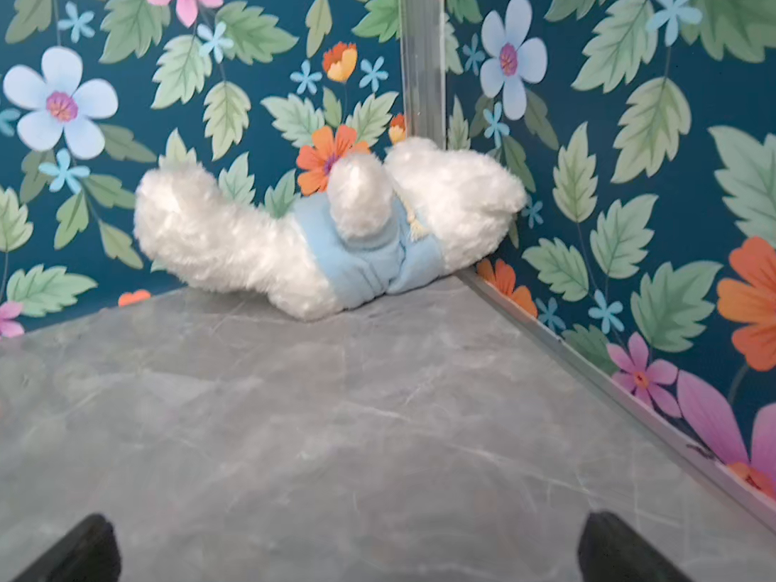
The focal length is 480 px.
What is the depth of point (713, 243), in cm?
27.6
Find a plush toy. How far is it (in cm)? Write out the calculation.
Position in the image: (407, 218)
Edge pixels: (144, 252), (517, 212)
Size in pixels = sqrt((517 - 144)**2 + (252 - 212)**2) = 375 px
Real size ~ 27.6 cm
Depth = focal length * real size / size in pixels = 480 * 27.6 / 375 = 35.3 cm
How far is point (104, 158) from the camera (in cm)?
43.9
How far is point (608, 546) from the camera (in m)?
0.086
